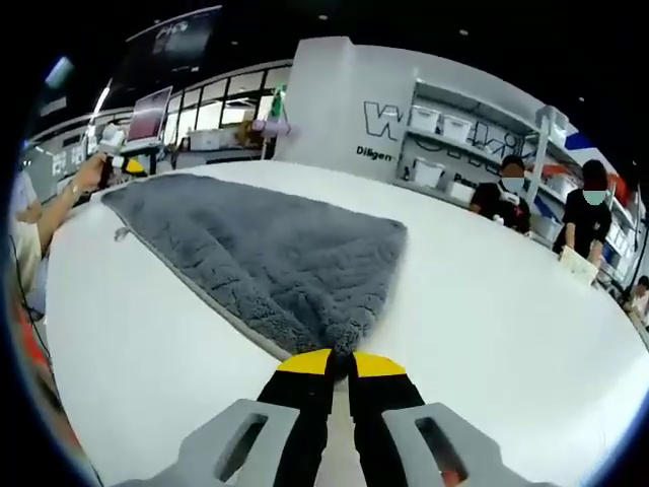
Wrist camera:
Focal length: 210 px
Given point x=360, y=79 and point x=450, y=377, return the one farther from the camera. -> Point x=360, y=79
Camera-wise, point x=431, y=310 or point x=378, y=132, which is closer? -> Point x=431, y=310
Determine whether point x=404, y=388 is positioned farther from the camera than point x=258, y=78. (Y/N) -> N
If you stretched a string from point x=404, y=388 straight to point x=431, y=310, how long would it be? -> Approx. 119 mm
